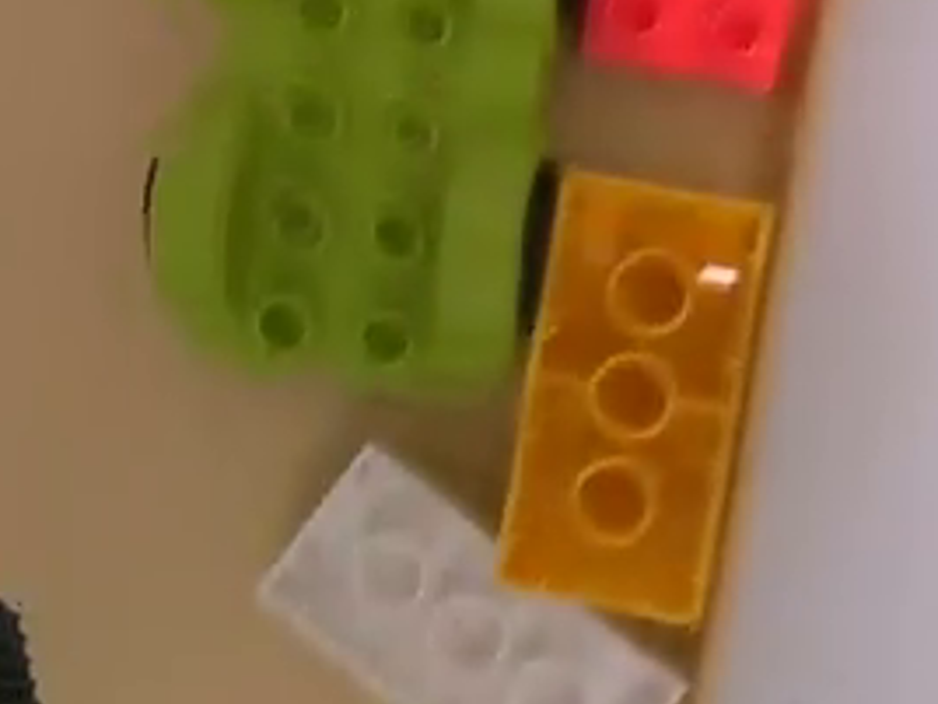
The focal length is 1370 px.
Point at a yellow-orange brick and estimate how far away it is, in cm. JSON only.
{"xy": [635, 387], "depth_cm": 20.4}
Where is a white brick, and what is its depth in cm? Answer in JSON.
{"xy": [467, 632], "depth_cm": 21.8}
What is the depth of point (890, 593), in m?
0.225
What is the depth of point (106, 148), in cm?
23.1
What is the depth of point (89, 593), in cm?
23.4
